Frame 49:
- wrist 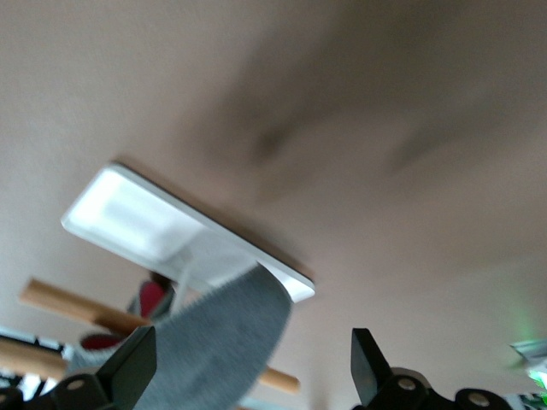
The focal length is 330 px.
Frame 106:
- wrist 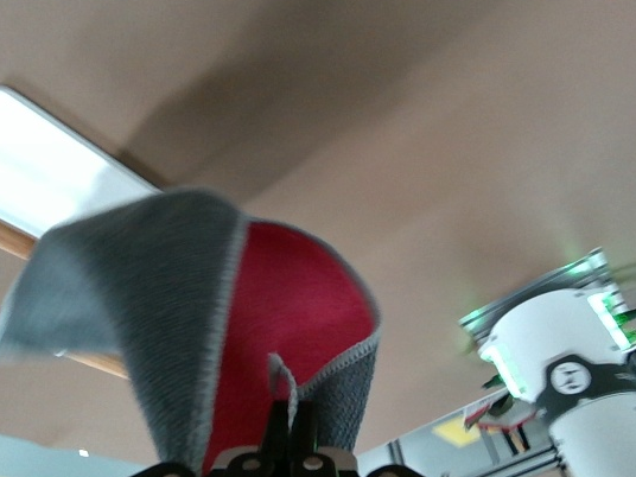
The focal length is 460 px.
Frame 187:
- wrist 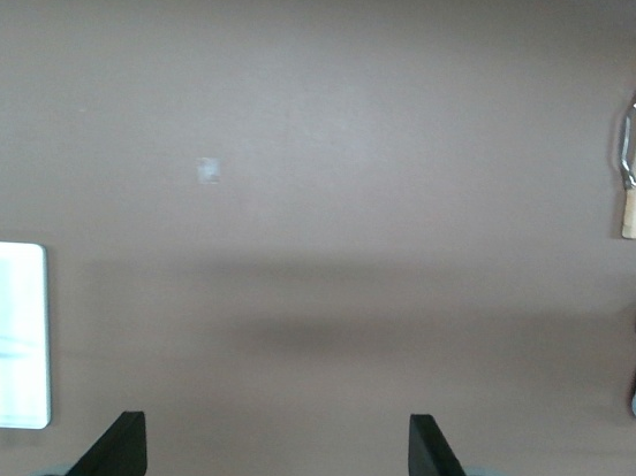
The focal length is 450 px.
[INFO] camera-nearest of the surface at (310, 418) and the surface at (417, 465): the surface at (417, 465)
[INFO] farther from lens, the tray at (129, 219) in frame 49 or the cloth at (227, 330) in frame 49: the tray
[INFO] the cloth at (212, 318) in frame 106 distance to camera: 18.4 cm
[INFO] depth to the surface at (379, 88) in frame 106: 36.8 cm
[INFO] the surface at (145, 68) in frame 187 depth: 52.7 cm
